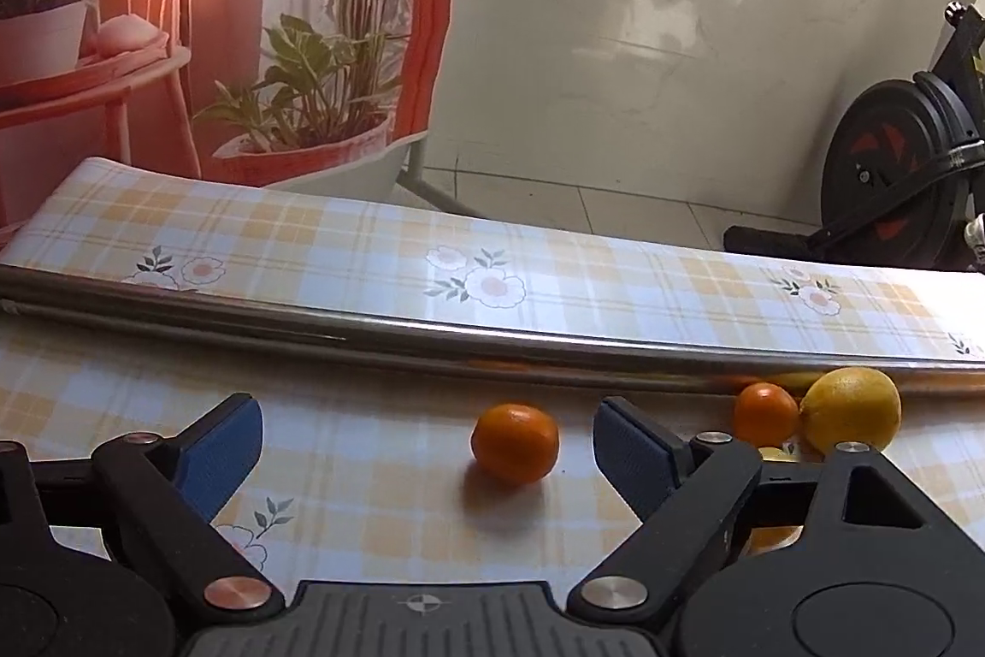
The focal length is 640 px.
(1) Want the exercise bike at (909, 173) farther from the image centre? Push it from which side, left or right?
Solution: left
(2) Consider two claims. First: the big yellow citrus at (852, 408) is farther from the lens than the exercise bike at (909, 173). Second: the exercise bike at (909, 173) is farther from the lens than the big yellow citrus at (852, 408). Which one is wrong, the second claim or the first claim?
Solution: the first claim
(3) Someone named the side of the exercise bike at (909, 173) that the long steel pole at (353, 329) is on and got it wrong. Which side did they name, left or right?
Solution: right
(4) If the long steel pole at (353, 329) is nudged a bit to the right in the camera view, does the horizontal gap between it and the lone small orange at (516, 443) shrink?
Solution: yes
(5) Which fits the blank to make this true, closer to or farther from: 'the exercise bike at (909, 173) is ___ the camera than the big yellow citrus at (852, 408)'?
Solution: farther from
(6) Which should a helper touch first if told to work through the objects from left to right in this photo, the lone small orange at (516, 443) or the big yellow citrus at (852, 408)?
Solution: the lone small orange
